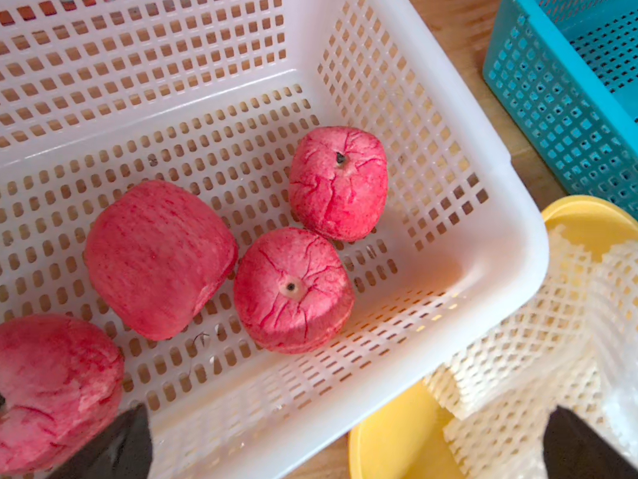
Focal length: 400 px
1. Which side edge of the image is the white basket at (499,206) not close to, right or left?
Left.
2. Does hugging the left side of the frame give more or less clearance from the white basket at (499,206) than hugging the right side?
More.
